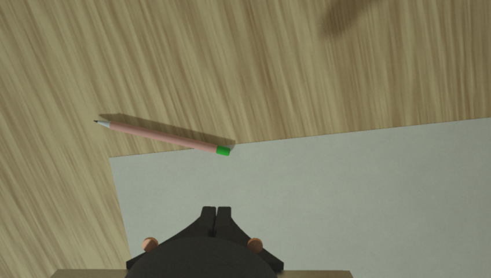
Projected onto the approach axis, the distance from the fingertips to the pen comes to 9 cm.
The side of the gripper that the pen is on is the left.
Pointing the fingers straight at the spot at pixel [416, 270] calls for a shift of 19 cm right and 12 cm down.
